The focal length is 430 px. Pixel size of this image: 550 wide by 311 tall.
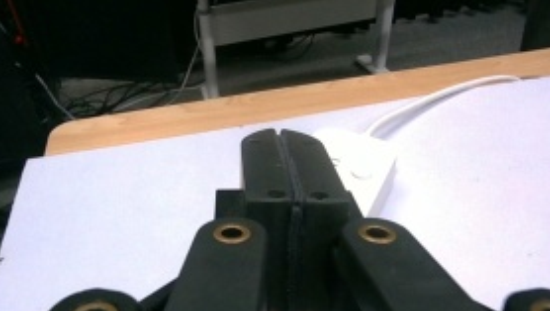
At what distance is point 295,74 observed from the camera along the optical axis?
2.08 meters

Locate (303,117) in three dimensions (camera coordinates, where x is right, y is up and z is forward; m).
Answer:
(0.028, 0.037, 0.435)

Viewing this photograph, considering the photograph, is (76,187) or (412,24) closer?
(76,187)

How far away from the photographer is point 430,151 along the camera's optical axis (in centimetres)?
38.4

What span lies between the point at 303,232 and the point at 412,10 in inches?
109.09

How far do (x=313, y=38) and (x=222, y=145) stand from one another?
6.999 ft

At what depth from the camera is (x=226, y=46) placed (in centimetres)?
222.4

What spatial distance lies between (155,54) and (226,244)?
1.80 metres

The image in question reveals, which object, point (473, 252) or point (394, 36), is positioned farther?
point (394, 36)

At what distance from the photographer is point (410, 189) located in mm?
344

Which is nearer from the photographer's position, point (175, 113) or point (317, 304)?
point (317, 304)

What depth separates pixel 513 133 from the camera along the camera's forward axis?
40.4cm

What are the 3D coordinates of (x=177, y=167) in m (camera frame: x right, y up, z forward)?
(-0.086, -0.011, 0.372)

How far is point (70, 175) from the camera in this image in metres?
0.37

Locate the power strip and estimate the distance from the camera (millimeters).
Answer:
(359, 167), 317 millimeters

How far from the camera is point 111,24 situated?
1684mm

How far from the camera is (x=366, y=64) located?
82.51 inches

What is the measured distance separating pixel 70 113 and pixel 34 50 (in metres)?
0.29
